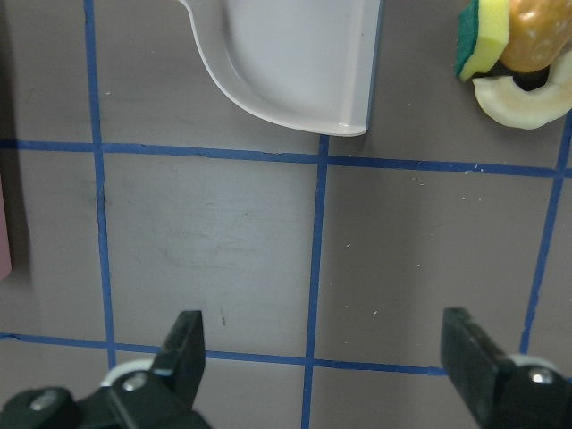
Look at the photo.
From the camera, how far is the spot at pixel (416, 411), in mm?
roughly 498 millimeters
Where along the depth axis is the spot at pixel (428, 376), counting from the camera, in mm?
roughly 485 millimeters
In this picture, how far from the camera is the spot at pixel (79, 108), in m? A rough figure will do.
roughly 0.43 meters
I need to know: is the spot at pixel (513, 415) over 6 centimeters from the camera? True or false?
true
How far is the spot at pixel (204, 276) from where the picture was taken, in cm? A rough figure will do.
roughly 47 centimeters
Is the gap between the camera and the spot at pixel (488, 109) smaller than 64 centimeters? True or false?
true
